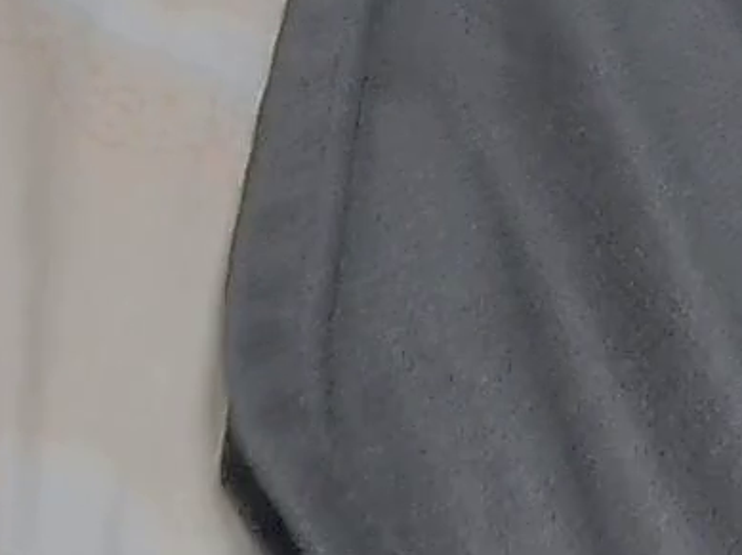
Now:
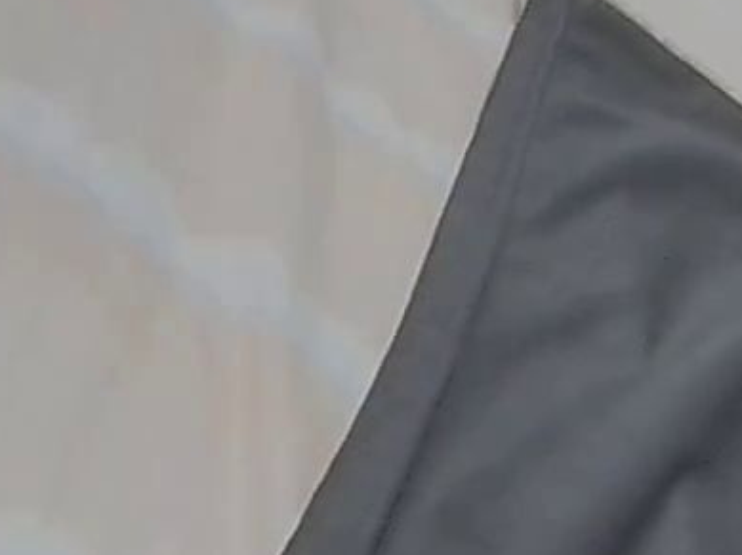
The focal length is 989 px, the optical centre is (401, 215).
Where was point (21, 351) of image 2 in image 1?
out of view
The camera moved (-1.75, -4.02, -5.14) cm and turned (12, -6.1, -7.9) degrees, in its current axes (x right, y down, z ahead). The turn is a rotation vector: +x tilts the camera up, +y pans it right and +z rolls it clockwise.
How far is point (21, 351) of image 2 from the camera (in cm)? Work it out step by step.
Same point in image 1: out of view, so can't triangulate
Depth: about 17.6 cm
